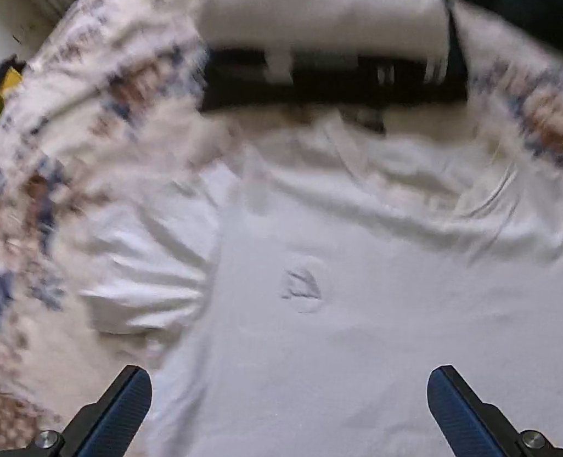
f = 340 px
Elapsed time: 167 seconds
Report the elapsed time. The elapsed time is 167 seconds.
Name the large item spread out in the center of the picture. A white shirt
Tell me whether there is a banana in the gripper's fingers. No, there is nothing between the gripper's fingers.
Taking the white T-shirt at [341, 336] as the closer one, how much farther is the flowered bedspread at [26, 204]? 5.9 in
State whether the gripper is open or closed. Open
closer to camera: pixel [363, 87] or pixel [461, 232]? Pixel [461, 232]
